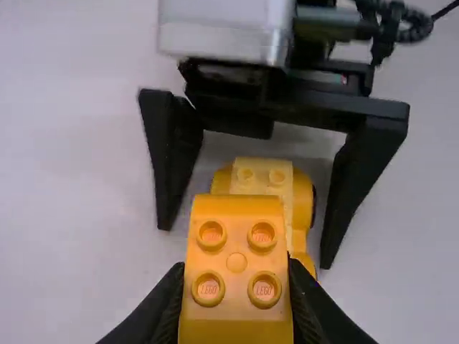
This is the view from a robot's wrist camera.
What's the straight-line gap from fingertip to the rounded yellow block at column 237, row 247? Estimated at 1.4 cm.
